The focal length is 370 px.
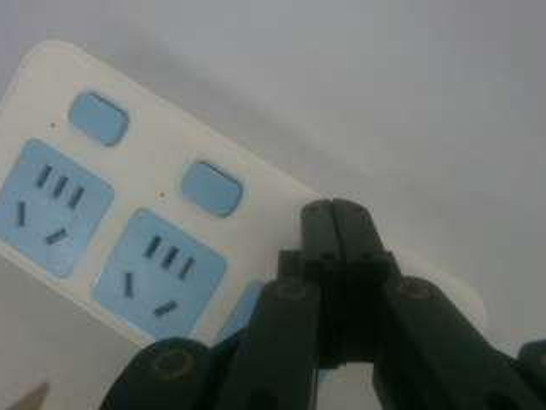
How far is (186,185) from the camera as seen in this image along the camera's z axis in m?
0.114

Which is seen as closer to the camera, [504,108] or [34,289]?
[504,108]

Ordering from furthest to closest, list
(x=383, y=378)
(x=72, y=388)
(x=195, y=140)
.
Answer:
(x=72, y=388)
(x=195, y=140)
(x=383, y=378)

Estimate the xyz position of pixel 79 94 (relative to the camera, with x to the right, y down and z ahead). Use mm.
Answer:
(-59, -34, 117)

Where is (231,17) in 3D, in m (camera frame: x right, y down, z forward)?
(-0.015, -0.070, 0.140)

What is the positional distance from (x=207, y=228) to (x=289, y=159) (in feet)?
0.142

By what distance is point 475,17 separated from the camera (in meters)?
0.128

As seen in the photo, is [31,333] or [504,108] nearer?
[504,108]

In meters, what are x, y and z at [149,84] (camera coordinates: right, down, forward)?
(-0.047, -0.046, 0.146)

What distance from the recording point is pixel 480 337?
2.20 inches

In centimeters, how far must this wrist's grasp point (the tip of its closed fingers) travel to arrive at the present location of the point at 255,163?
2.9

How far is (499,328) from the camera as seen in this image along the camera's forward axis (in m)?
0.131

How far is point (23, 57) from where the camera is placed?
0.501ft

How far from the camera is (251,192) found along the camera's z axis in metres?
0.112

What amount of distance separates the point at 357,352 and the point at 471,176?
85mm

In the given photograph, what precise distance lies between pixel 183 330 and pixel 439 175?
10.3 cm

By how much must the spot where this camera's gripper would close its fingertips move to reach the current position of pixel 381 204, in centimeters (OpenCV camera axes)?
(2.4, -0.7, 2.4)

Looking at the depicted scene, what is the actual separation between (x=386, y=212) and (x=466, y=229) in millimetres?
30

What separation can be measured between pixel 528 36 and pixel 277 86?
0.092 meters

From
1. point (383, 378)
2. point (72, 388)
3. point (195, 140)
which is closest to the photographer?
point (383, 378)

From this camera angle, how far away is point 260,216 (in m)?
0.112

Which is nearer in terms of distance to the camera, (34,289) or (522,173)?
(522,173)

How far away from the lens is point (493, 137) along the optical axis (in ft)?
0.422

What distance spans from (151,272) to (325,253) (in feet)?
0.211

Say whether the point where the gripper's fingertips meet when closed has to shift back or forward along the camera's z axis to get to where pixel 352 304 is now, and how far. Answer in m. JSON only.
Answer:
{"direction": "back", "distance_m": 0.035}

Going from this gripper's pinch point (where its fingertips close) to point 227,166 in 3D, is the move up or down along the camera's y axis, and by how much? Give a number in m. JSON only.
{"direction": "up", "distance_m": 0.018}

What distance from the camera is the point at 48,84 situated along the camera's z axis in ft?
0.396
